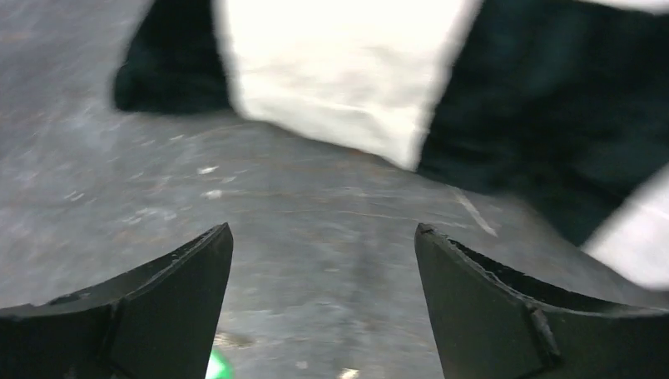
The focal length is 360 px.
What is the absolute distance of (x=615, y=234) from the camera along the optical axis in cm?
23.1

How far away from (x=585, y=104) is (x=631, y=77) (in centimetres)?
2.2

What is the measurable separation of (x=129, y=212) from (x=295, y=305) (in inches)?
6.57

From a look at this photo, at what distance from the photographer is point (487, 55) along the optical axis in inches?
8.20

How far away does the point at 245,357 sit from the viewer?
0.893ft

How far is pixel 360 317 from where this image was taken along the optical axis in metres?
0.282

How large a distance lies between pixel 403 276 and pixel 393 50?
0.172 m

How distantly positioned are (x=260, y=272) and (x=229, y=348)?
0.061 meters

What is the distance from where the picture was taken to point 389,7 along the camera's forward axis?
20.9 centimetres

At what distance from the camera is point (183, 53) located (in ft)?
0.833

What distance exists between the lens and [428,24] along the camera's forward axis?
0.209 meters

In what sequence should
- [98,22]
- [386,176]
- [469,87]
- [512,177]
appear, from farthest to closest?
[98,22] > [386,176] > [512,177] > [469,87]

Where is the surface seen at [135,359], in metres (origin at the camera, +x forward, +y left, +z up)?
(0.071, 0.040, -0.034)

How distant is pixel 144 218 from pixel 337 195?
169 mm

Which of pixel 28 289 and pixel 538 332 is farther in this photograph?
pixel 28 289

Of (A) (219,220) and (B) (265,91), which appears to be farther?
(A) (219,220)

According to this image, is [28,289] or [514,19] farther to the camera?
[28,289]

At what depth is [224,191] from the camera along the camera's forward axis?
31.6 centimetres

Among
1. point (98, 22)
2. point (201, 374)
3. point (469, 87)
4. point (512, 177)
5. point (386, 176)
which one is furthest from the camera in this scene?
point (98, 22)

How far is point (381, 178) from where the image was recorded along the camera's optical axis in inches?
12.57

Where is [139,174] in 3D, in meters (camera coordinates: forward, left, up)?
(0.321, 0.177, 0.014)

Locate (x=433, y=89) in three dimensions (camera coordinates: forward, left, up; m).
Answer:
(0.232, -0.063, 0.064)

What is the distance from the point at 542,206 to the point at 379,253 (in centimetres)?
12.5
